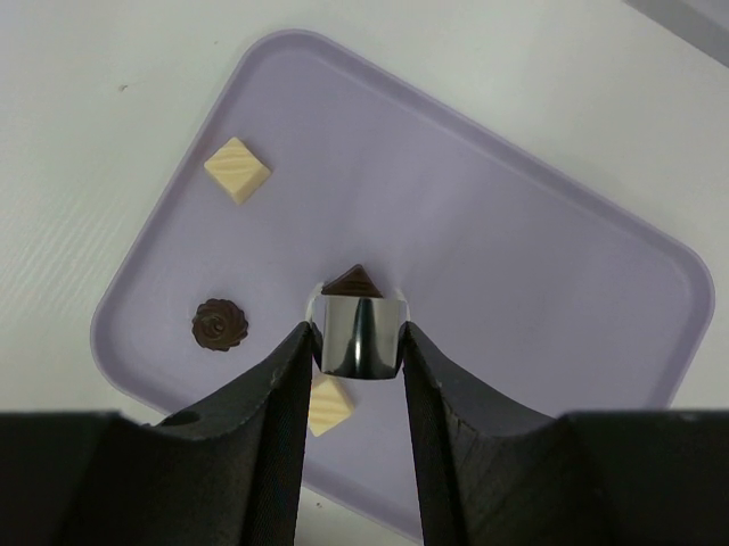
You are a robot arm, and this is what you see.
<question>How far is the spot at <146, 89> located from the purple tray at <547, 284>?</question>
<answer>That's roughly 0.257 m.</answer>
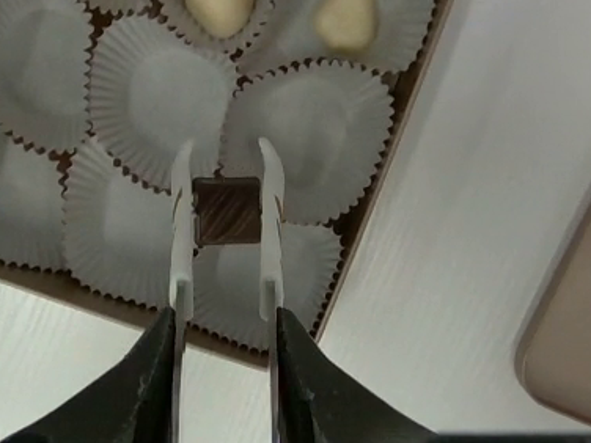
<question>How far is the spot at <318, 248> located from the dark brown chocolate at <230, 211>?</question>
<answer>That's roughly 0.112 m.</answer>
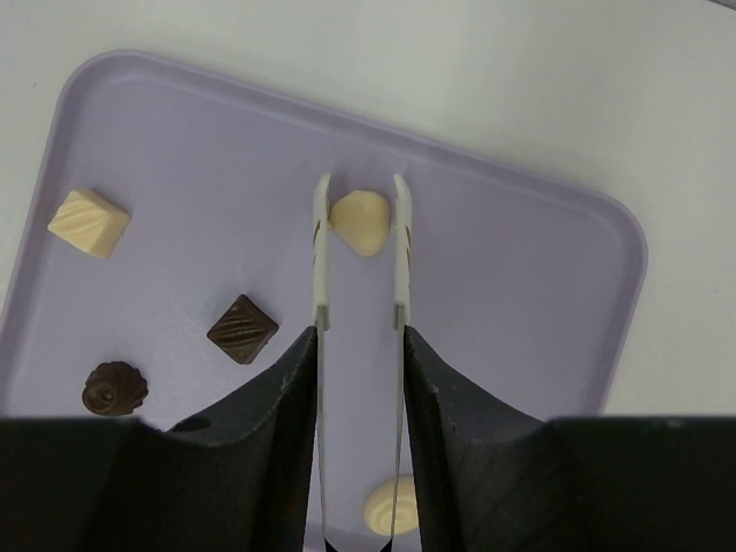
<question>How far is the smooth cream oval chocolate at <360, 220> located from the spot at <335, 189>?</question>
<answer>That's roughly 0.026 m.</answer>
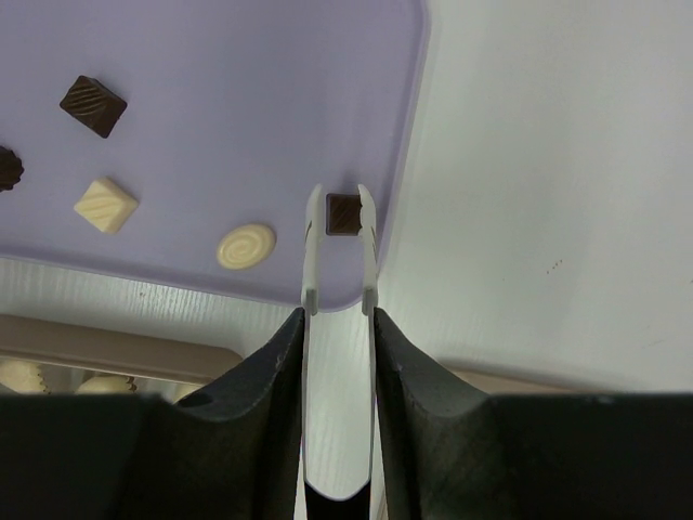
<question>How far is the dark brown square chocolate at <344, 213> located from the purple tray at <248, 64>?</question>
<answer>That's roughly 0.113 m.</answer>
